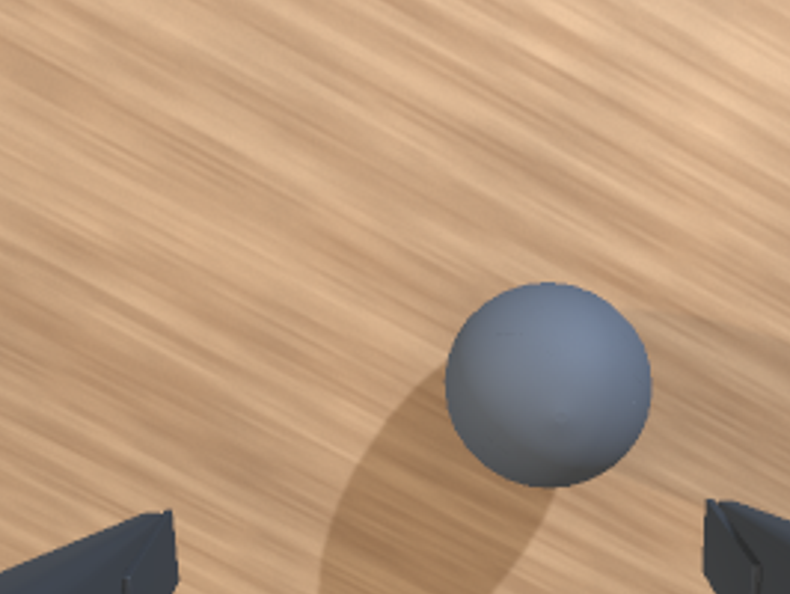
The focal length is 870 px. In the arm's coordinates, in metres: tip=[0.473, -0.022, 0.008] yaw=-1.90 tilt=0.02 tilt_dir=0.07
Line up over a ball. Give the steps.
Ball: at (547, 384)
Where the gripper would land: (436, 364)
Offset right in the picture: about 0.025 m
Offset up in the picture: about 0.010 m (measured in the arm's xy plane; from this camera angle, the point appears below the landing spot)
Picture right, in the arm's axes = (cos(yaw), sin(yaw)) = (cos(-1.90), sin(-1.90)) = (-0.323, -0.946)
Picture up, in the arm's axes = (-sin(yaw), cos(yaw)) = (0.946, -0.323)
Move = offset right * picture right + offset up * picture up = 0.025 * (-0.323, -0.946) + 0.010 * (0.946, -0.323) = (0.001, -0.027) m
Goal = tip + move = (0.473, -0.022) + (0.001, -0.027) = (0.474, -0.049) m
Distance to move = sqrt(0.001^2 + (-0.027)^2) = 0.027 m
Lined up to begin with (within 0.02 m)? 0.027 >= 0.02, so no
